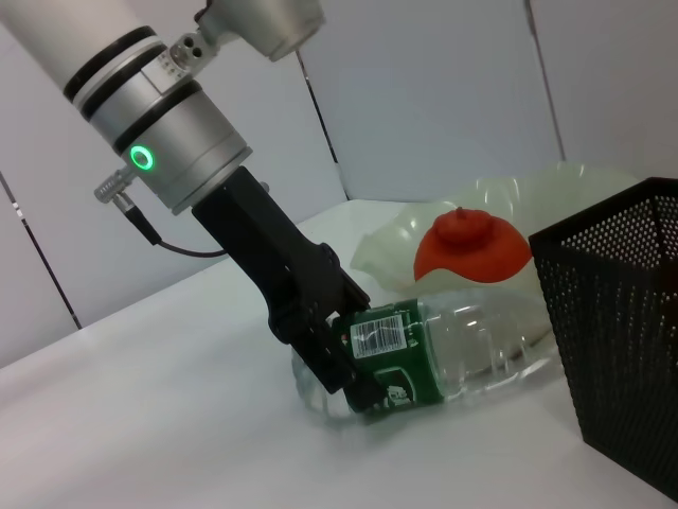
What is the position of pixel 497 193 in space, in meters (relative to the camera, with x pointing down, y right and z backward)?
(-0.056, 0.137, -0.582)

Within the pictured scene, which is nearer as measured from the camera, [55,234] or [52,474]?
[52,474]

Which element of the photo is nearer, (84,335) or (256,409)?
(256,409)

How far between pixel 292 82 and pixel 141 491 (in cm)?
61.2

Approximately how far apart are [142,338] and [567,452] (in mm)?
485

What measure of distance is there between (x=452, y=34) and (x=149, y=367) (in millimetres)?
428

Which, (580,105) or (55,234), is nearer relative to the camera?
(580,105)

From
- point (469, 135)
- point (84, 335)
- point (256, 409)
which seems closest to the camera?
point (256, 409)

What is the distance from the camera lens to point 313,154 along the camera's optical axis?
909 mm

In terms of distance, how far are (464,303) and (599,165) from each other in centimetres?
25.2

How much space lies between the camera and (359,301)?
1.303 feet

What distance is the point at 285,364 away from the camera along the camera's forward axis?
1.662ft

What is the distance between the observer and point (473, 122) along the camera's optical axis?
0.662m

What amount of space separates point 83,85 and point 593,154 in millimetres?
417

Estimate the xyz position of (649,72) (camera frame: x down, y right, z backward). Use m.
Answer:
(-0.136, 0.225, -0.480)

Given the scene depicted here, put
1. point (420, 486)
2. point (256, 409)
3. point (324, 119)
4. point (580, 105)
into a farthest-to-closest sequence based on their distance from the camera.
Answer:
point (324, 119) > point (580, 105) > point (256, 409) > point (420, 486)

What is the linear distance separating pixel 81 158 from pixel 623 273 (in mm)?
688

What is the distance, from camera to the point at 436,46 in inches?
25.71

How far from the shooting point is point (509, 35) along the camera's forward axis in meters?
0.573

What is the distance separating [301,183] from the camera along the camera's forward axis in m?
0.908

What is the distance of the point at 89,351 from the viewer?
69.7 centimetres

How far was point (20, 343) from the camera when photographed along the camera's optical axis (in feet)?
2.545

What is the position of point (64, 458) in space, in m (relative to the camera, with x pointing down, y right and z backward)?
(0.151, -0.210, -0.482)
